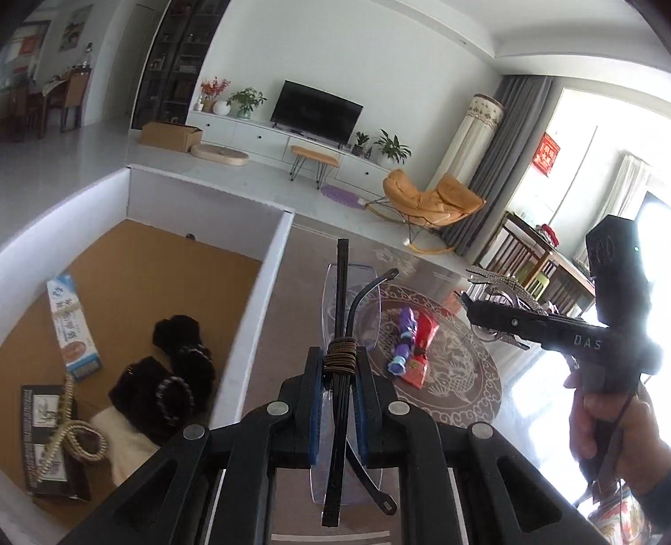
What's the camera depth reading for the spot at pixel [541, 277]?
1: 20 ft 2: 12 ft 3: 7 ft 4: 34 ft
3: 7 ft
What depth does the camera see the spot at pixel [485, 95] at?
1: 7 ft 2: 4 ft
1: 7 ft
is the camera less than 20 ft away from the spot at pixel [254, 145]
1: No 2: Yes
2: Yes
